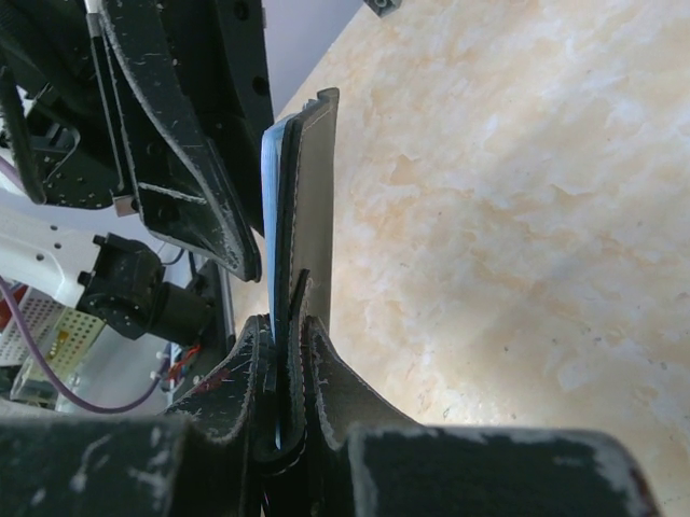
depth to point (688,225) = 22.4 cm
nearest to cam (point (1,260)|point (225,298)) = Point (1,260)
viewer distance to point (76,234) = 43.8 cm
